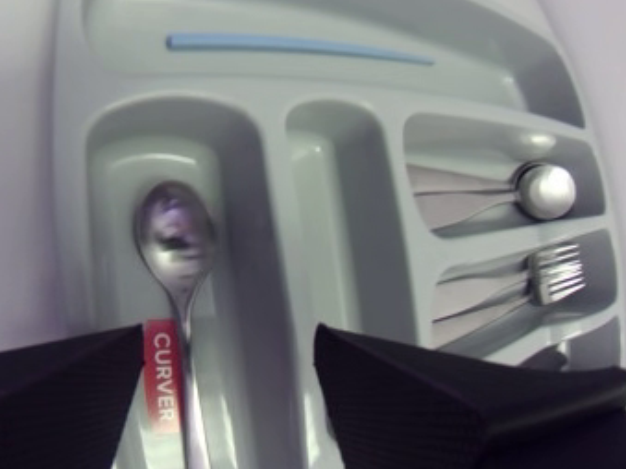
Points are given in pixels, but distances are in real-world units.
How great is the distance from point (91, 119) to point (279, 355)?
3.82 inches

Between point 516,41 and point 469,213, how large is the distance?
0.148m

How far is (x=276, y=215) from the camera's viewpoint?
13.4 centimetres

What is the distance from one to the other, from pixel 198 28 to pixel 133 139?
7.2 cm

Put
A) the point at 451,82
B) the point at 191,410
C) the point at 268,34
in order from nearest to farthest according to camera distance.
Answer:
the point at 191,410 < the point at 268,34 < the point at 451,82

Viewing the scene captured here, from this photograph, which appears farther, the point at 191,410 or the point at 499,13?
the point at 499,13

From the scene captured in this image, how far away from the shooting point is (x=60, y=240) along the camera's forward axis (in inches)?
4.13

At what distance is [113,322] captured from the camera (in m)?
0.132

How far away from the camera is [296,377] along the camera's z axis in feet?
0.424

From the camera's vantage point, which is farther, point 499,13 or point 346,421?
point 499,13

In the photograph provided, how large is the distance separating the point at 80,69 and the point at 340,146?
10.4 cm

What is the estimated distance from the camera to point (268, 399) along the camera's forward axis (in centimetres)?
14.1

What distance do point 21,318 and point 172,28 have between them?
138 millimetres

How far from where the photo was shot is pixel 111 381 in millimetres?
87

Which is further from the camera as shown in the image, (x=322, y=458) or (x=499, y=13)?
(x=499, y=13)

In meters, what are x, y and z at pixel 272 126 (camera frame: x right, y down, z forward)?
(-0.013, -0.036, 0.137)

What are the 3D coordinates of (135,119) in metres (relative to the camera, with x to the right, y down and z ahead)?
(-0.058, -0.039, 0.127)

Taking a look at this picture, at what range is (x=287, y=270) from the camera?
0.133 m

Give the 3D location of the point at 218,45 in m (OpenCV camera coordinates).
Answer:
(-0.040, -0.086, 0.174)

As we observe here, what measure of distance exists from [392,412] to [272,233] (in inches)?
2.95

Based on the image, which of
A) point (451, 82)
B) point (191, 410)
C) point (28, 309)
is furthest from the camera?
point (451, 82)

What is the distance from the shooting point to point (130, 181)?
143mm

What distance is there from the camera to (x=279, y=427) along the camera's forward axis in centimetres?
13.6
